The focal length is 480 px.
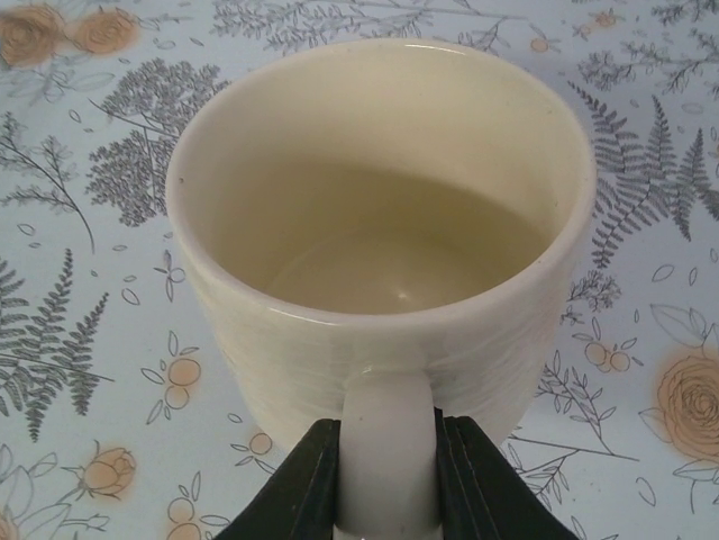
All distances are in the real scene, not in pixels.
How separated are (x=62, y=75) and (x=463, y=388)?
25.4 cm

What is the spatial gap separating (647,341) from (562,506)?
0.08 metres

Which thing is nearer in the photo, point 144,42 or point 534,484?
point 534,484

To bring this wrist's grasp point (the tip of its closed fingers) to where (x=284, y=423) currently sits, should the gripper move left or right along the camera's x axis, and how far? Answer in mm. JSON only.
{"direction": "left", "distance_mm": 26}

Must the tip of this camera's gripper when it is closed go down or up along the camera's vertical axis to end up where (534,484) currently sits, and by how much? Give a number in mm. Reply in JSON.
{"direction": "down", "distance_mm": 48}

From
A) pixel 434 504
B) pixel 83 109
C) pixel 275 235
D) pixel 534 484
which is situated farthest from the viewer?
pixel 83 109

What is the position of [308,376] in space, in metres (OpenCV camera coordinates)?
(-0.010, 0.021, 0.098)

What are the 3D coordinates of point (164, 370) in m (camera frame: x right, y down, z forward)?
(-0.078, 0.041, 0.199)

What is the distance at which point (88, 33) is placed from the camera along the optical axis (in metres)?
0.26

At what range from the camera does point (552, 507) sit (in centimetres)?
17.7

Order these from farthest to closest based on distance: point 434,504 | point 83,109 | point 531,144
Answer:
1. point 83,109
2. point 531,144
3. point 434,504

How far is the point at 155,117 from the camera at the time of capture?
0.780ft

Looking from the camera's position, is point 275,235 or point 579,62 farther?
point 579,62

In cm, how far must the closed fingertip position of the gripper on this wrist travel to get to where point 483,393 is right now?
2.6

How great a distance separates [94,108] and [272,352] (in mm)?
204

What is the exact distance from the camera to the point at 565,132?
0.11 m

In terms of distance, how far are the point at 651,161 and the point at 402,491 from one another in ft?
0.71

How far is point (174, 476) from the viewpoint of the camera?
0.19 meters

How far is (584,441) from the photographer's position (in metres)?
0.18

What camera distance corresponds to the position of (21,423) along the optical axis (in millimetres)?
194

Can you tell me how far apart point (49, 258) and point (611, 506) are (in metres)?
0.25

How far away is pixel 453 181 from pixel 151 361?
14.0 cm

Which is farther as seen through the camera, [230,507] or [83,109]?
[83,109]

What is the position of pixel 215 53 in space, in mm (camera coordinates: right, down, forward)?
(-73, -110, 249)

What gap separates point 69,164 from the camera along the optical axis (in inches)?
9.09

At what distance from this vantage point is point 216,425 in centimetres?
19.1

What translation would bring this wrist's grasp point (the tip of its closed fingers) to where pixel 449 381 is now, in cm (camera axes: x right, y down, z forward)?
(1.1, -1.2, 0.3)
